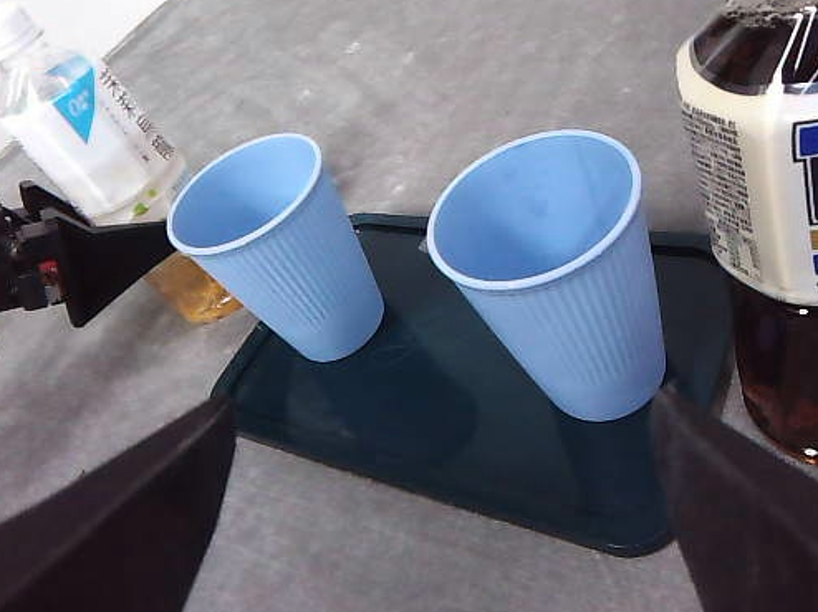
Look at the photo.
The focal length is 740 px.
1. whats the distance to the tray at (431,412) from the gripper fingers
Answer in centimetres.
24.2
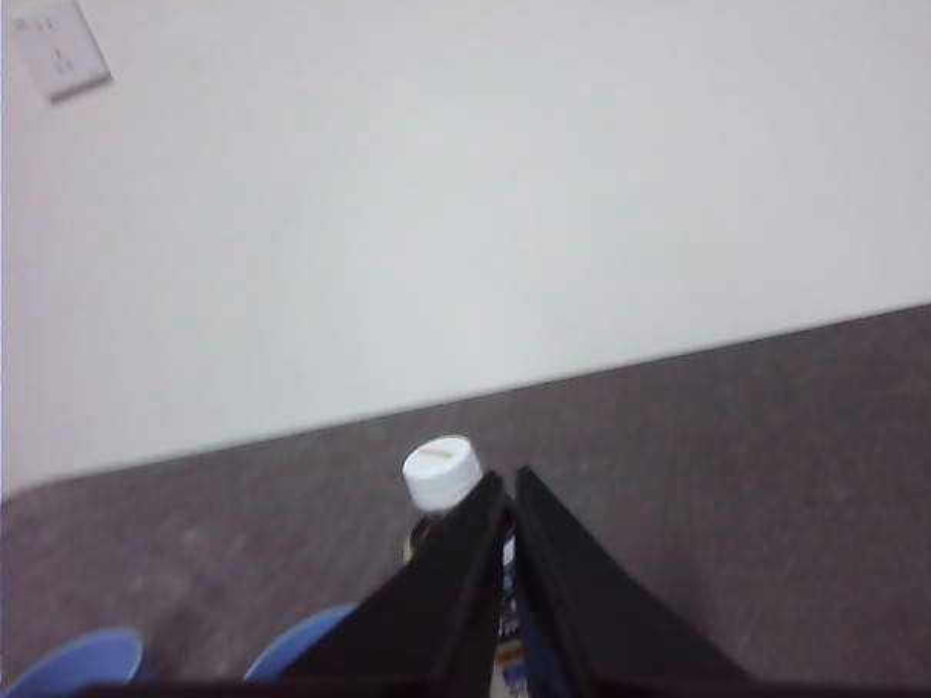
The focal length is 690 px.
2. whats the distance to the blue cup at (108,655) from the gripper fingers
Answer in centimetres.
39.6
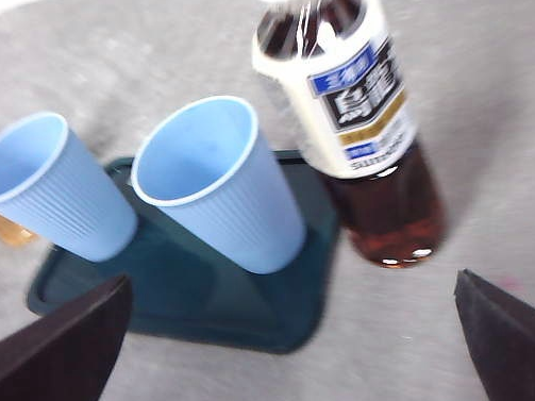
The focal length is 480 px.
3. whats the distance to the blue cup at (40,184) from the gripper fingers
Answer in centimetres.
26.3
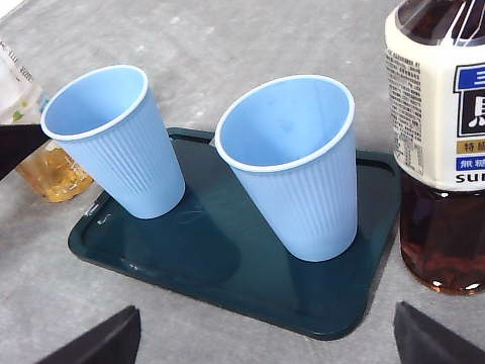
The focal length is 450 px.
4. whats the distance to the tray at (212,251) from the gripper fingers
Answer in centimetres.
23.1
